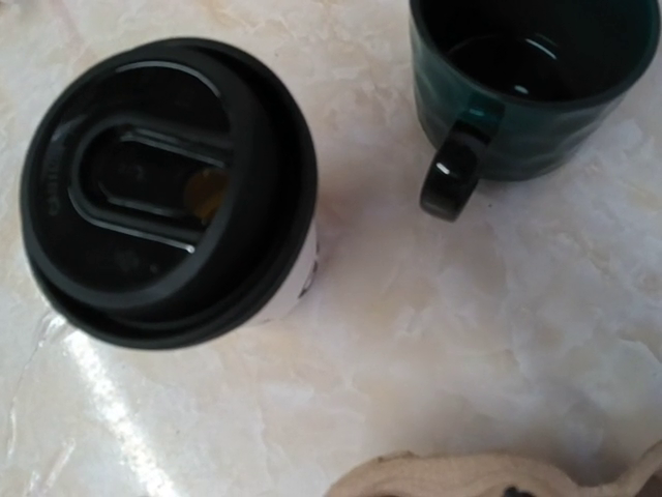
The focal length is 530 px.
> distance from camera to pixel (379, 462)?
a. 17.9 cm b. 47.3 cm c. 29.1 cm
a
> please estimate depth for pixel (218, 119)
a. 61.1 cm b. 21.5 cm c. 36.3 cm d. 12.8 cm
d
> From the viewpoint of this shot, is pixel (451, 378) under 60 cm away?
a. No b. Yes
b
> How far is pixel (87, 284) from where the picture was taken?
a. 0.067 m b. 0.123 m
b
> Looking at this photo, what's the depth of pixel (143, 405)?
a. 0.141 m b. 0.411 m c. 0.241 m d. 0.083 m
c
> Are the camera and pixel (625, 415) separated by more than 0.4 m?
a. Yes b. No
b
